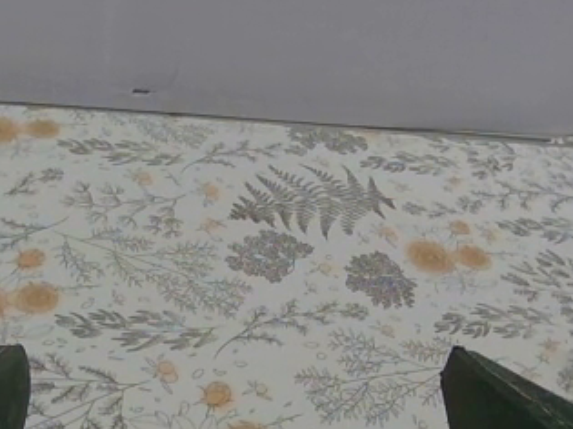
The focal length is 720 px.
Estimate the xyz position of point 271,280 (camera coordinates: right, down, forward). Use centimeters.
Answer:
(-1.1, 5.1, 54.2)

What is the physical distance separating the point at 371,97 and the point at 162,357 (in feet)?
1.299

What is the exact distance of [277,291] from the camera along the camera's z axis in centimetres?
53.5

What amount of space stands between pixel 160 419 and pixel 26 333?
10.8 centimetres

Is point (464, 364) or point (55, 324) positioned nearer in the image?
point (464, 364)

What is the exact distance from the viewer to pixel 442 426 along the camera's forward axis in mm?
472

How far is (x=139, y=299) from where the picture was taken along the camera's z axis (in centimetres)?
49.9

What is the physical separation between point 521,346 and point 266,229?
21.7 cm

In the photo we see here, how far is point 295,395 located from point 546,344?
0.703 ft

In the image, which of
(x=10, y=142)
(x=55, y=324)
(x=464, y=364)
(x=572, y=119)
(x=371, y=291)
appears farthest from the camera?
(x=572, y=119)

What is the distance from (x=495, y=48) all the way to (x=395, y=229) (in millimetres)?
246

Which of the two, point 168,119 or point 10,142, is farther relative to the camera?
point 168,119

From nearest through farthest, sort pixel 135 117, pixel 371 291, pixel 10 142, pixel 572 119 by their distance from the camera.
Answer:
pixel 371 291 < pixel 10 142 < pixel 135 117 < pixel 572 119

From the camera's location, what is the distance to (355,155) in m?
0.698

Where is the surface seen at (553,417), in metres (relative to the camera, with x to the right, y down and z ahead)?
(0.039, 0.030, 0.104)

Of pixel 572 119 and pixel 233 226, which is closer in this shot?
pixel 233 226

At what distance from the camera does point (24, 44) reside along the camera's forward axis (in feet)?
2.114

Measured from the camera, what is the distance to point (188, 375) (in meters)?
0.458

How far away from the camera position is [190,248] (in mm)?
551

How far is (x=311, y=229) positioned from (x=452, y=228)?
13.2 cm

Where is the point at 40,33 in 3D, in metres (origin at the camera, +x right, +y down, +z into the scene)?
(-0.220, -0.161, 0.642)

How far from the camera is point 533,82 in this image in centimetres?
77.9

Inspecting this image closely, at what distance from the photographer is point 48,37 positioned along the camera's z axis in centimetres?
64.5
